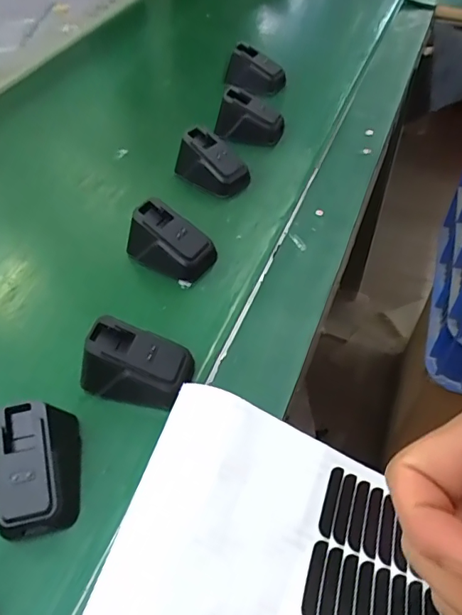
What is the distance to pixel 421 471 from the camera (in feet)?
0.545

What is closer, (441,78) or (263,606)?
(263,606)

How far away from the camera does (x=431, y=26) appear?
0.756 meters

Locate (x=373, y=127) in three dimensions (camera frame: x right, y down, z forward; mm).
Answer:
(149, -188, 506)

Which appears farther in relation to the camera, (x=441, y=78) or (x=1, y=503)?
(x=441, y=78)

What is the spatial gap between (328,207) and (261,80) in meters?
0.252

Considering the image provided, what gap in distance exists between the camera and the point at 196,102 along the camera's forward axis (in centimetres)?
64.5

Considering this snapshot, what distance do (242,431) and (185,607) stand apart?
0.278ft

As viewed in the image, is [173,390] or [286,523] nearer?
[286,523]

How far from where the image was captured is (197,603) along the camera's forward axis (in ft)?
0.721

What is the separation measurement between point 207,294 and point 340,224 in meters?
0.130

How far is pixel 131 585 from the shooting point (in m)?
0.219

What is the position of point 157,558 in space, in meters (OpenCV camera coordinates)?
(-0.034, 0.118, 0.227)

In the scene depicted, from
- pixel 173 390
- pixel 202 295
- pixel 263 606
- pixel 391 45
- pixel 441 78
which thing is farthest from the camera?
pixel 441 78

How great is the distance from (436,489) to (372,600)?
0.389 ft

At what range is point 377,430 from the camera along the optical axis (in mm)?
1041

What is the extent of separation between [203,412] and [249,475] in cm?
4.0

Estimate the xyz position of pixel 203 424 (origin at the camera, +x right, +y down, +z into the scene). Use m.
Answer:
(-0.015, 0.062, 0.258)

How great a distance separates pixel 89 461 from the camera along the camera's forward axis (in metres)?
0.287

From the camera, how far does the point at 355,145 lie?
1.613 ft

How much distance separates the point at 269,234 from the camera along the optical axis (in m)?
0.407

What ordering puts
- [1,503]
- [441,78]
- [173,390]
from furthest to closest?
1. [441,78]
2. [173,390]
3. [1,503]

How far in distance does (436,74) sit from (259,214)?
1.972 ft
